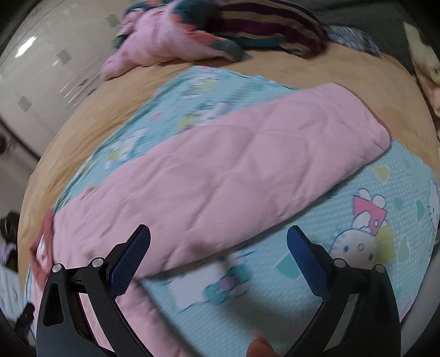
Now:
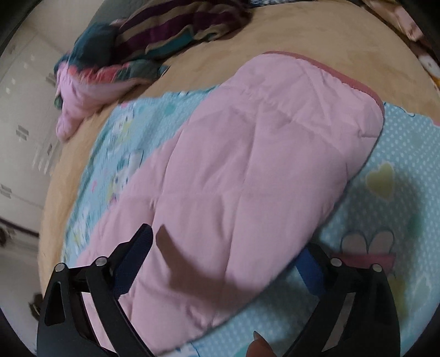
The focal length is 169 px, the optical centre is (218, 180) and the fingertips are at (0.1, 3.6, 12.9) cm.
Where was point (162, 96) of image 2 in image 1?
[252, 75]
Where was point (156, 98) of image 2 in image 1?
[245, 75]
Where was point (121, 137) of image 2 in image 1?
[201, 89]
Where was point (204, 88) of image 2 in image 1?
[288, 86]
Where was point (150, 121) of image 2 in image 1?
[239, 88]
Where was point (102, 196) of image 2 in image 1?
[171, 124]
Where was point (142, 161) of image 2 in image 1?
[229, 110]
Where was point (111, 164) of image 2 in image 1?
[187, 104]
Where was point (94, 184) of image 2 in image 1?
[157, 115]
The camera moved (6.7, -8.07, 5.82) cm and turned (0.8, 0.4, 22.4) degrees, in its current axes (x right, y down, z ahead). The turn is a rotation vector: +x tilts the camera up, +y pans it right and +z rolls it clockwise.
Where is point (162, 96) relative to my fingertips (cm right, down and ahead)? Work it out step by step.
Same point in image 1: (252, 75)
Lens distortion: too large to triangulate
Depth: about 23.4 cm
Right of the camera: about -9.0 cm
Down from the camera: about -13.5 cm
From the fingertips = (right, down, depth) - fingertips = (-9.0, -13.5, 23.4) - (0.1, 3.6, 12.9) = (-9.1, -17.1, 10.5) cm
Would closing now pinch that exact spot? no
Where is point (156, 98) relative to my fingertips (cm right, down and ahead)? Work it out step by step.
Same point in image 1: (245, 75)
Lens distortion: too large to triangulate
Depth: about 24.0 cm
Right of the camera: about -10.2 cm
Down from the camera: about -13.5 cm
From the fingertips = (right, down, depth) - fingertips = (-10.2, -13.5, 24.0) - (0.1, 3.6, 12.9) = (-10.3, -17.1, 11.1) cm
Would closing now pinch that exact spot? no
